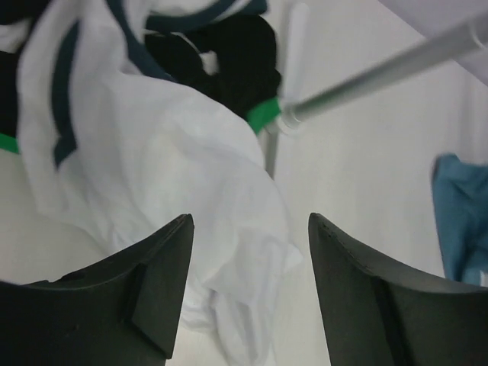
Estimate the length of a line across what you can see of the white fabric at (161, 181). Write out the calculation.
Actual size ≈ 33.5 cm
Endpoints: (20, 62), (279, 282)
Apparent size = √((279 - 20)² + (282 - 62)²) = 340 px
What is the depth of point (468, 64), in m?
0.694
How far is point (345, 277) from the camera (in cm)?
8.8
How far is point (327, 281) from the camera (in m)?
0.108
